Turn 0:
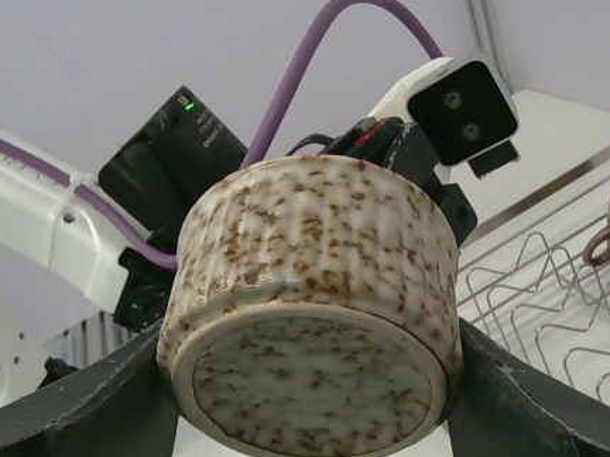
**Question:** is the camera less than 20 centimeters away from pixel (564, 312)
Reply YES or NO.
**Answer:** NO

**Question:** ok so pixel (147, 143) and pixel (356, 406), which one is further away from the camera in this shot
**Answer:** I'd go with pixel (147, 143).

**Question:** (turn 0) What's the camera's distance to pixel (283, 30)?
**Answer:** Looks like 78.7 centimeters.

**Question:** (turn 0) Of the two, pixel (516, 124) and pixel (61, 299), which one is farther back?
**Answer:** My answer is pixel (61, 299).

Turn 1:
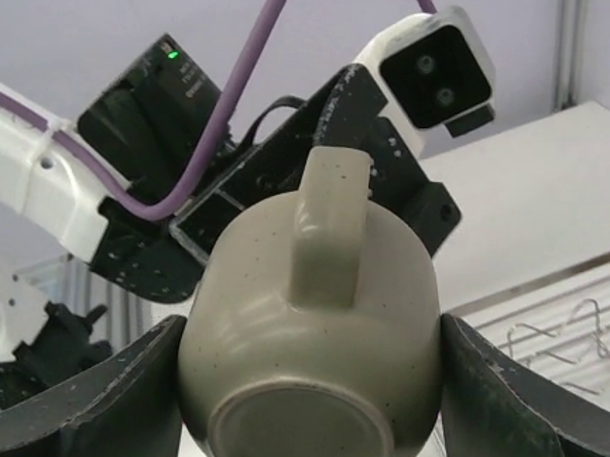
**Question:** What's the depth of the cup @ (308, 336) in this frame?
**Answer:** It's roughly 10.6 centimeters from the lens.

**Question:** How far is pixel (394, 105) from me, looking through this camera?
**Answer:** It's roughly 25.9 centimeters from the lens.

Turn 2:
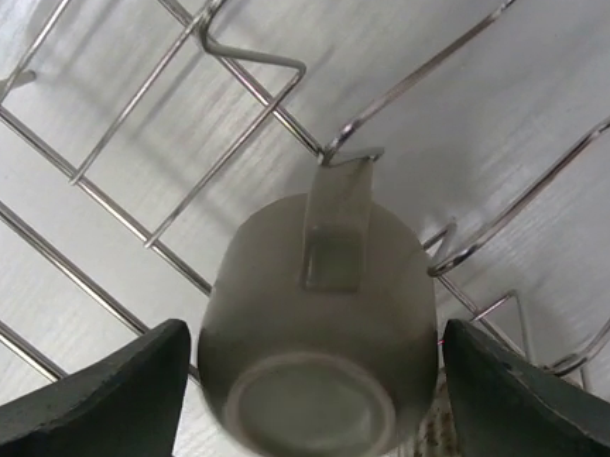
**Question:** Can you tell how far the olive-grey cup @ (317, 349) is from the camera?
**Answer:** Approximately 12.5 centimeters.

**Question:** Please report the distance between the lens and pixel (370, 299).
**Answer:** I'd say 13.3 centimeters.

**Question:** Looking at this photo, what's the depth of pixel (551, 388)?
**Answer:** Somewhere near 9.3 centimeters.

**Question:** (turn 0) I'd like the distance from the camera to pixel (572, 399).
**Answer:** Its depth is about 8.8 centimeters.

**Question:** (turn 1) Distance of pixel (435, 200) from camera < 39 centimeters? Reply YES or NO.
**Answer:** YES

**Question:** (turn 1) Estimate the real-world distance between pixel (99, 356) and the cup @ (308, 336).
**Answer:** Roughly 50.8 centimeters.

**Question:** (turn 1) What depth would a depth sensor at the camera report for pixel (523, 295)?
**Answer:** It's roughly 57.3 centimeters from the lens.

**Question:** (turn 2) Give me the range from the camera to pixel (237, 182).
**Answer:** That's 19.5 centimeters.

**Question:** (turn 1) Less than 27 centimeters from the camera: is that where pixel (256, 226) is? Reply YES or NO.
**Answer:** YES

